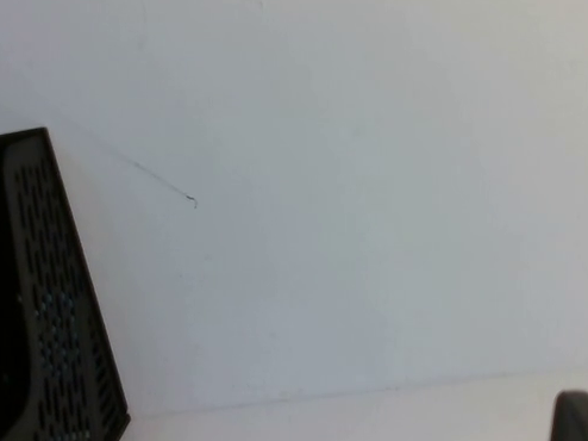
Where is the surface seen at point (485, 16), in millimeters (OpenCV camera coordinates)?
(142, -151, 541)

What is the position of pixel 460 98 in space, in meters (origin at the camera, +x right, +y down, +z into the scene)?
(0.128, -0.094, 0.560)

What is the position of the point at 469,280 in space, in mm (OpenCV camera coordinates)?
(148, 51, 602)

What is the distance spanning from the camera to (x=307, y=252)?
23.92 inches

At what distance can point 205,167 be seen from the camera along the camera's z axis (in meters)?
0.594

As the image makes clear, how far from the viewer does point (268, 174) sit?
590 millimetres

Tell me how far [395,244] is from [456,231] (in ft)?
0.166

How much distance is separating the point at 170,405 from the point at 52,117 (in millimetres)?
273

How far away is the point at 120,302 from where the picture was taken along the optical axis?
637 millimetres

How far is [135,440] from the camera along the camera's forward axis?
2.034 ft

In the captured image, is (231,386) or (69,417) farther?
(231,386)

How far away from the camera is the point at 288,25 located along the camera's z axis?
21.86 inches

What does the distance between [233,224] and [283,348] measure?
12.1cm

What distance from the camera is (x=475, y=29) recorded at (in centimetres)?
54.5

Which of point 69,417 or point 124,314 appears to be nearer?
point 69,417

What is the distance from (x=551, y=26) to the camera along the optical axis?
0.540 meters

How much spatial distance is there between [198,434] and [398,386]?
0.178 metres

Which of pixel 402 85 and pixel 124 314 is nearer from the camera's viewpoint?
pixel 402 85

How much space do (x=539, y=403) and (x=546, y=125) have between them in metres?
0.217

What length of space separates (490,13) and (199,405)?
0.414 m

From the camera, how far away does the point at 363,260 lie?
1.987 ft
